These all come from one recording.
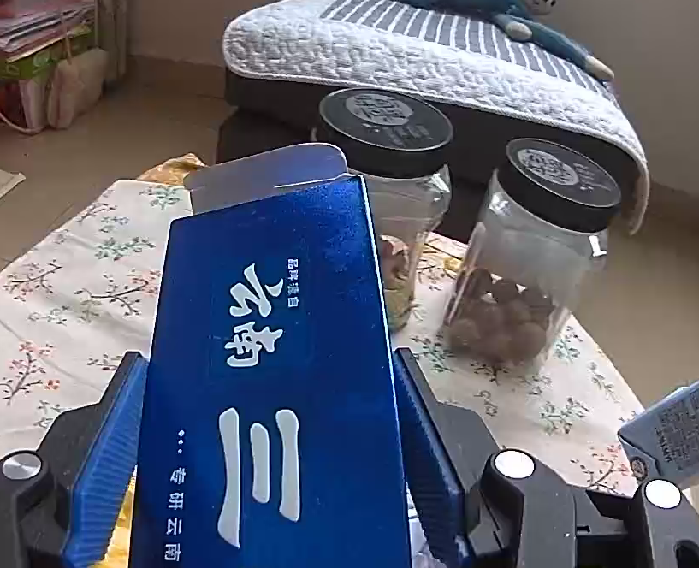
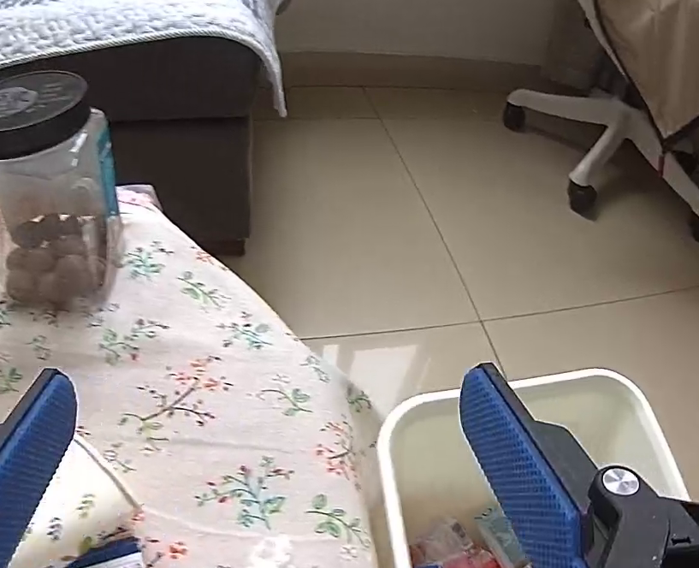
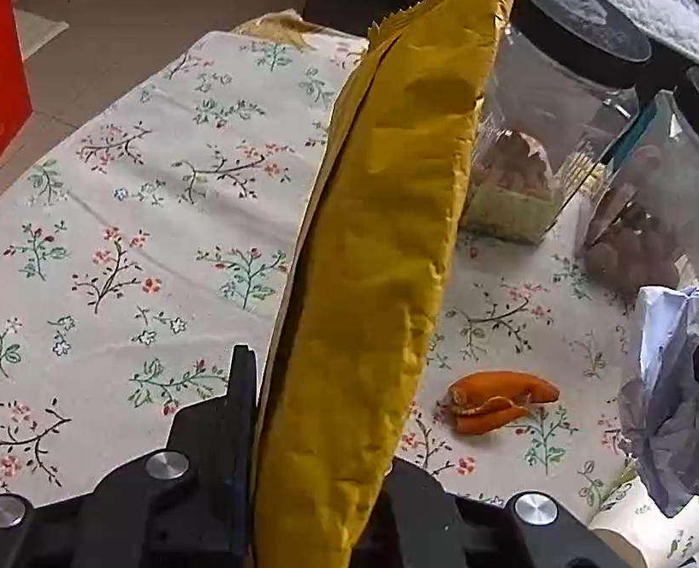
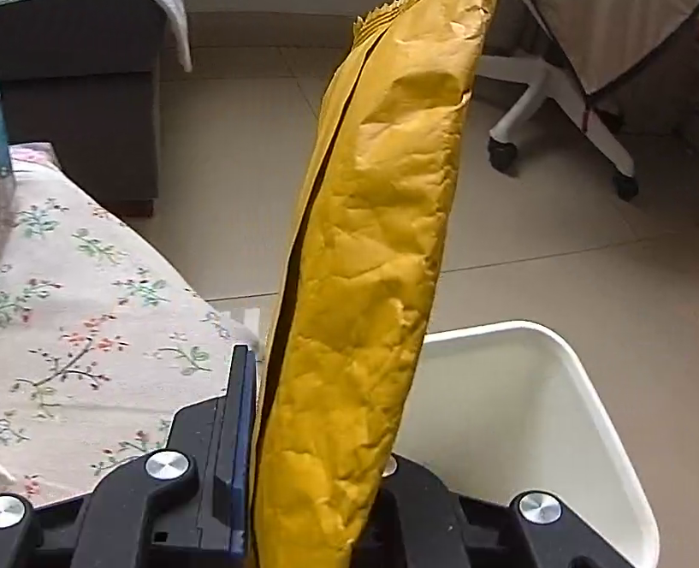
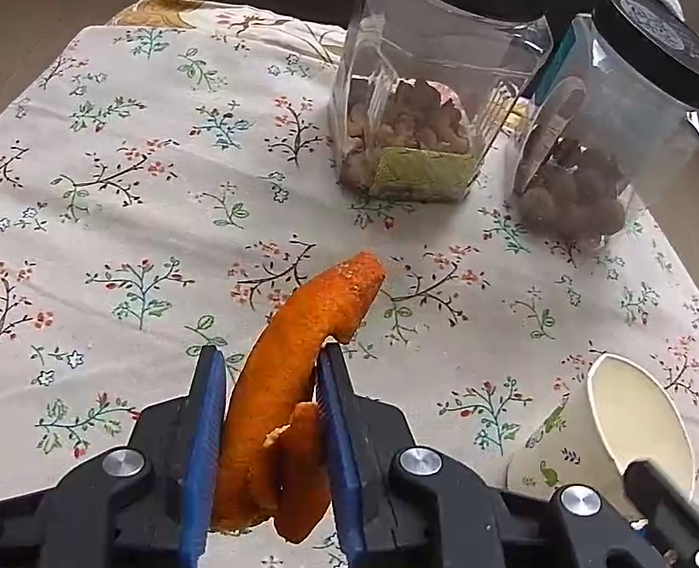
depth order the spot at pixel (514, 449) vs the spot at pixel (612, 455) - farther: The spot at pixel (514, 449).
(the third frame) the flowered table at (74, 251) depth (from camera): 10.9 inches.
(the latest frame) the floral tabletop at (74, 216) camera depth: 10.8 inches.
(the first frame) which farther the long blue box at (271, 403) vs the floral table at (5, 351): The floral table.
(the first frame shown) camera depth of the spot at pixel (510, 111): 22.4 inches.
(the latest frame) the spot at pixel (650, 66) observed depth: 9.1 inches.
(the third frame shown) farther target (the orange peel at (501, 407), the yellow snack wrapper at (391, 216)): The orange peel.
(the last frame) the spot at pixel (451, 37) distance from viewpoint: 8.9 inches.
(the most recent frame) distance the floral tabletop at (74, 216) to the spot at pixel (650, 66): 13.2 inches.
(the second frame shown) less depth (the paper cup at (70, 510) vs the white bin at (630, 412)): The paper cup.
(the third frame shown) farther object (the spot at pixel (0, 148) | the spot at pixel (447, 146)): The spot at pixel (0, 148).
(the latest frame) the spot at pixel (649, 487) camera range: 5.9 inches.
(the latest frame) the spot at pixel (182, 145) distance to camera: 12.3 inches.
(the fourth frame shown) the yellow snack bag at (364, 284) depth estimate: 2.7 inches.
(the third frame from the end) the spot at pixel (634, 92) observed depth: 10.4 inches.
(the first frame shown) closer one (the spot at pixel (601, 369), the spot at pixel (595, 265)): The spot at pixel (595, 265).
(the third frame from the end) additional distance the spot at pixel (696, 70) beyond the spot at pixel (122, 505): 8.4 inches.
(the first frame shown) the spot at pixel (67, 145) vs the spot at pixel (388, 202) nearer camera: The spot at pixel (388, 202).
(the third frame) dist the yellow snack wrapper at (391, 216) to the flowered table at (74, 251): 10.5 inches.
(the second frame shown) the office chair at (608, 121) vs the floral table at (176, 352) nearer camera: The floral table.
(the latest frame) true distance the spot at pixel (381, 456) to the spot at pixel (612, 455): 5.6 inches.
